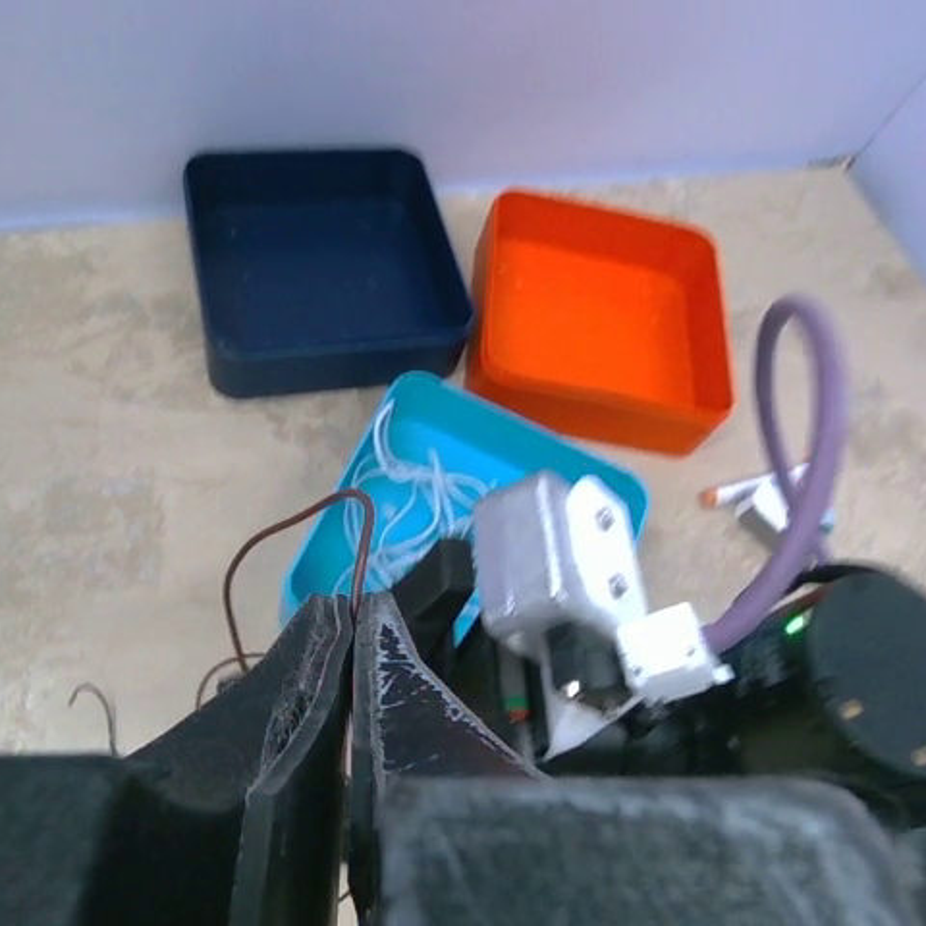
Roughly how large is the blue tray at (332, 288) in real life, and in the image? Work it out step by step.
True span ≈ 19.3 cm
Edges: (196, 278), (452, 254)
Span in the image = √((452 − 196)² + (278 − 254)²) = 257 px
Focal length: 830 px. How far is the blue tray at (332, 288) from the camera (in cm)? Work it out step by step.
Distance = focal length × true span ÷ span in the image = 830 × 19.3 ÷ 257 = 62.3 cm
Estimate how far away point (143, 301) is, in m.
0.60
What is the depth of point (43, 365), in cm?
56.6
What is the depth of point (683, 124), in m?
0.73
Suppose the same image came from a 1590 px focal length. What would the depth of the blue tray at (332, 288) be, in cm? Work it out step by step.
Distance = focal length × true span ÷ span in the image = 1590 × 19.3 ÷ 257 = 119.4 cm
